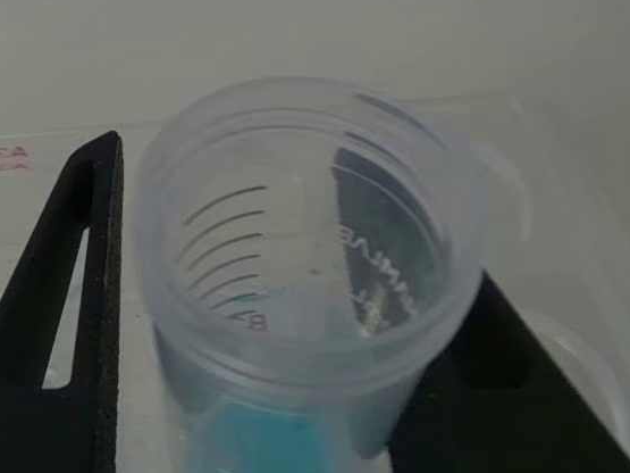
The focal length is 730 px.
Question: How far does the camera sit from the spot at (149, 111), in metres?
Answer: 0.22

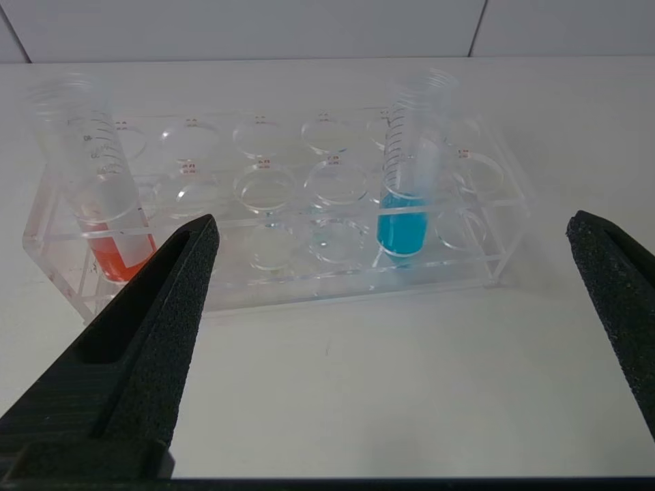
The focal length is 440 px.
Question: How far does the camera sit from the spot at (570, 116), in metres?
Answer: 0.39

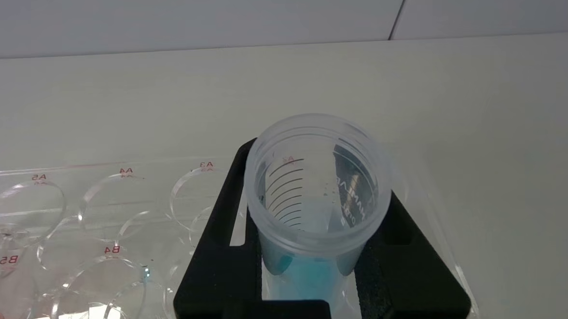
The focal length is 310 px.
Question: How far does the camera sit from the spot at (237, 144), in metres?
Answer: 0.24

